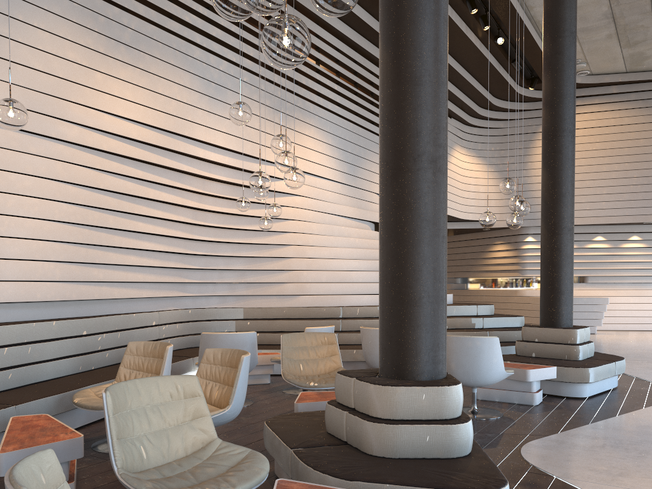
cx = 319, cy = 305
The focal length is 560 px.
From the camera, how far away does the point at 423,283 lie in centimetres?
296

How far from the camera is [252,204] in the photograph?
758 cm

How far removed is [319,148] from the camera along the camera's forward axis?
8533 mm

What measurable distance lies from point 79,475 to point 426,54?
3.27m

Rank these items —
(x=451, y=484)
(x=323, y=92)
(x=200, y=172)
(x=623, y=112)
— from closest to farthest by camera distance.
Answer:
(x=451, y=484) < (x=200, y=172) < (x=323, y=92) < (x=623, y=112)

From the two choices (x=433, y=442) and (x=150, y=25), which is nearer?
(x=433, y=442)

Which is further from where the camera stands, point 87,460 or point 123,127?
point 123,127

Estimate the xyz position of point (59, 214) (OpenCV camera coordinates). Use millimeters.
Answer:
(-2340, -819, 5054)

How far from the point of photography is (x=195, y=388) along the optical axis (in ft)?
9.39

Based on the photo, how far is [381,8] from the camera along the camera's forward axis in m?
3.05

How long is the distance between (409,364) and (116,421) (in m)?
1.48

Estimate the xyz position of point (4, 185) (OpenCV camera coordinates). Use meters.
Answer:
(-2.57, -0.97, 4.57)

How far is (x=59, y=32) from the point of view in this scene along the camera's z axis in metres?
4.95

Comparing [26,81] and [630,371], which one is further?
[630,371]

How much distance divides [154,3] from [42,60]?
158cm

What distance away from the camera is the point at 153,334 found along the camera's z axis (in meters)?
6.76

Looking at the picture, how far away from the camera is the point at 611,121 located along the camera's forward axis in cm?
1349

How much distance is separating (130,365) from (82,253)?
145 cm

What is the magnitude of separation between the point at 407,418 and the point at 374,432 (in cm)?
18

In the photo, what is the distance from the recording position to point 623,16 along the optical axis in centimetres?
1033

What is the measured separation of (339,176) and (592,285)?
923 cm

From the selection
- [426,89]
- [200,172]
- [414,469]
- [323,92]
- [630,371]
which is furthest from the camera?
[323,92]

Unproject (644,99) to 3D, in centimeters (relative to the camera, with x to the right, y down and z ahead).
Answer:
(766, -485, 1325)
